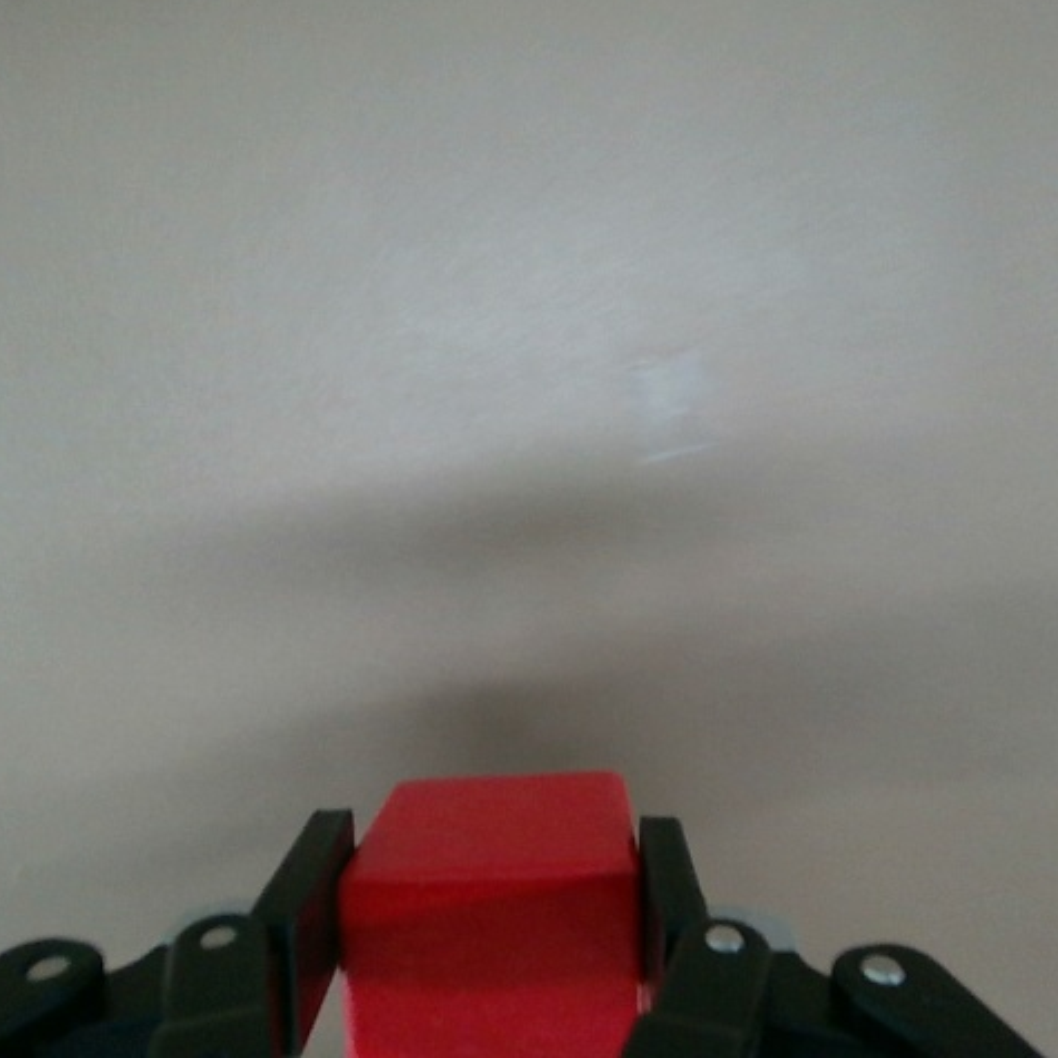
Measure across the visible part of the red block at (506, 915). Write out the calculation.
Physical size: about 4.6 cm
Opposite edges: (341, 915), (638, 915)
Size in the image = 638 - 341 = 297 px
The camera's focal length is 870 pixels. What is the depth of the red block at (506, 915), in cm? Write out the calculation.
Distance from the camera = focal length * physical size / size in the image = 870 * 4.6 / 297 = 13.5 cm
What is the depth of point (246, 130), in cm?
24.6
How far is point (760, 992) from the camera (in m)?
0.104
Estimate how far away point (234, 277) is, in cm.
25.1
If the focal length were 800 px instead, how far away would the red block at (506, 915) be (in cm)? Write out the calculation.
Distance from the camera = focal length * physical size / size in the image = 800 * 4.6 / 297 = 12.4 cm
